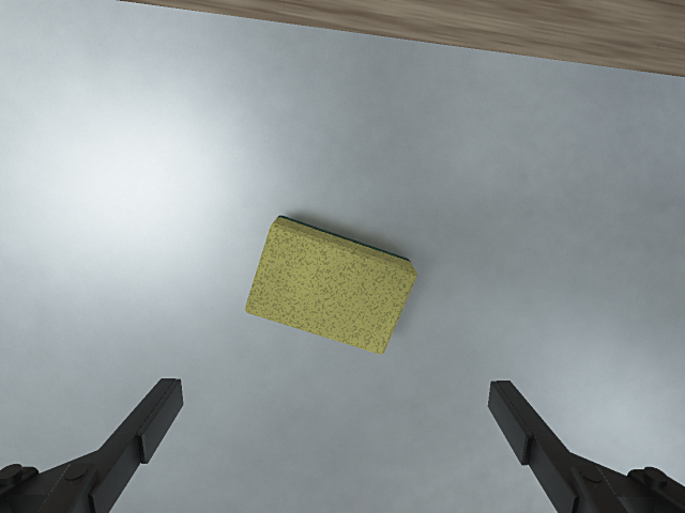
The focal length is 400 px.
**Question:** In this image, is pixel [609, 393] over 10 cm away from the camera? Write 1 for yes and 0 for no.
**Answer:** 1

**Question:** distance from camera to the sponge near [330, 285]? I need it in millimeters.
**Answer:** 238 mm

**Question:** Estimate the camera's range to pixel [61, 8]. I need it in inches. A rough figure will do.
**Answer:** 9 in

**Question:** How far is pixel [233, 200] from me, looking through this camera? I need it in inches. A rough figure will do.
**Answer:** 10 in

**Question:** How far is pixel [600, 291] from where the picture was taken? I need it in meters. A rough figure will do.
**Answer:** 0.27 m

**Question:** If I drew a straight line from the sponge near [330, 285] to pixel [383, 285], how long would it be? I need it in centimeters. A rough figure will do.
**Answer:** 3 cm

